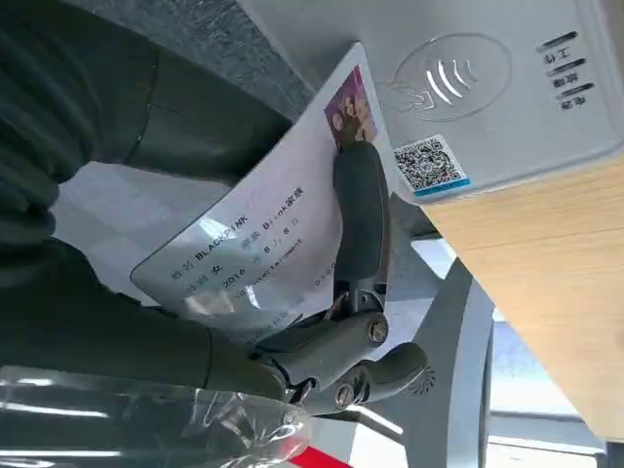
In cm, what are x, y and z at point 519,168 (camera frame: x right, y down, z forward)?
(6.7, -2.1, 13.1)

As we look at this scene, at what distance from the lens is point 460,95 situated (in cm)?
11.8

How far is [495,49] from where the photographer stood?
104 millimetres

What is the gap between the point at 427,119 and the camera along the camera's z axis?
0.421 feet

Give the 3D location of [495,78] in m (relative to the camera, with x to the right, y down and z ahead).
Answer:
(0.049, -0.042, 0.110)

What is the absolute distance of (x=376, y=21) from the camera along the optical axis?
0.110 metres

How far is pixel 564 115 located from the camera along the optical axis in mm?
112

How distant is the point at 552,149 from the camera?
0.121 metres

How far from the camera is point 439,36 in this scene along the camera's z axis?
0.350 ft

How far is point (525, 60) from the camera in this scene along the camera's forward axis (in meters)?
0.104

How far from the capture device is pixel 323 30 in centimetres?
11.7
